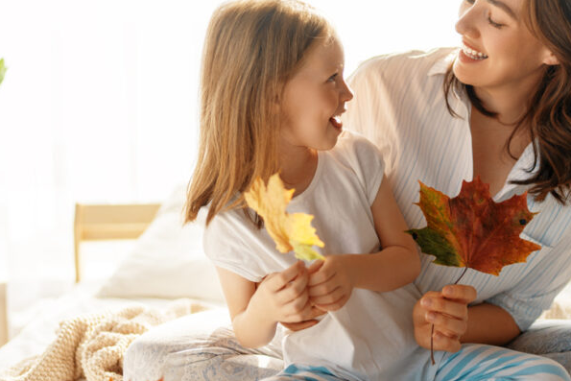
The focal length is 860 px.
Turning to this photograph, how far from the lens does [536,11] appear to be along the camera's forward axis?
1320 mm

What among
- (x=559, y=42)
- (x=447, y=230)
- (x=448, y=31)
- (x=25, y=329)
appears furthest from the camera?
(x=448, y=31)

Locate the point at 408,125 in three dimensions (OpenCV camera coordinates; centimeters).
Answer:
(22, -12, 151)

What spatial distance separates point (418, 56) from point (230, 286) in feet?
1.89

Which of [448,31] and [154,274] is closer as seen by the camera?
[154,274]

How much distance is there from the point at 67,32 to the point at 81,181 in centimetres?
49

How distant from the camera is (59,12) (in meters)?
2.81

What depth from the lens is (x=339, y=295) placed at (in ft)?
3.77

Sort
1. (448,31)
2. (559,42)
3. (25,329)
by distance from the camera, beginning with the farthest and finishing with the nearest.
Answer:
1. (448,31)
2. (25,329)
3. (559,42)

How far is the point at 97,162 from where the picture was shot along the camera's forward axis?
113 inches

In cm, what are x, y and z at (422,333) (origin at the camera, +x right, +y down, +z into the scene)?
(20, 21, 125)

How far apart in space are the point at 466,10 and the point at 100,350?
35.5 inches

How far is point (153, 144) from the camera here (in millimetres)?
2856

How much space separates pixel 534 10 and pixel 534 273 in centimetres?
45

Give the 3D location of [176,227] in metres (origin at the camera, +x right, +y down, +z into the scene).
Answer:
(-0.31, 0.11, 2.45)

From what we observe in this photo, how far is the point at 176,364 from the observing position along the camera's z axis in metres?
1.40

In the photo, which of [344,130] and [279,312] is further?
[344,130]

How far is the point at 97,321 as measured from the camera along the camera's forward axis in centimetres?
176

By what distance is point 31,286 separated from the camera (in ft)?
9.36

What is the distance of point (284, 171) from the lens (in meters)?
1.32

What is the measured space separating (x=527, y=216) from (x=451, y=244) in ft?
0.33

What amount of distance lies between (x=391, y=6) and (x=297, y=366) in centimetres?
170

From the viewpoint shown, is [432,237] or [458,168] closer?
[432,237]
